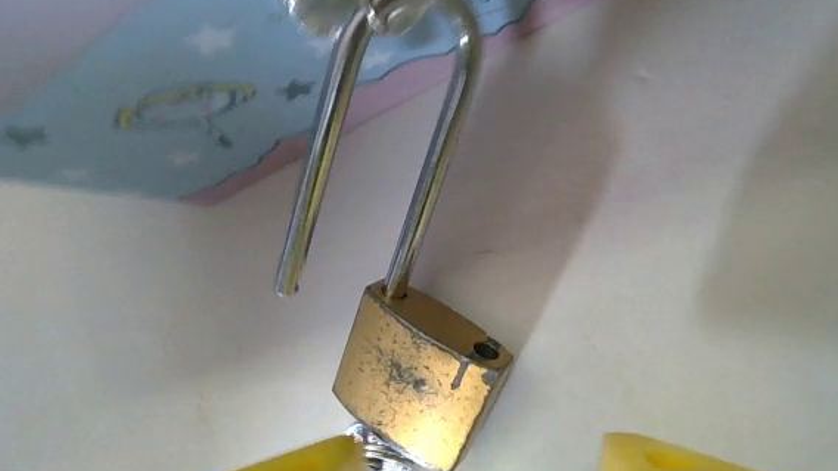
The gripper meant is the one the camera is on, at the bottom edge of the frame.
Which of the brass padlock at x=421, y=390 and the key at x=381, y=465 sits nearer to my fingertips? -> The nearer one: the brass padlock.
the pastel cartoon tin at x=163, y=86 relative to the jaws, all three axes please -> 52 mm to the left, 55 mm up and 25 mm forward, relative to the hand.
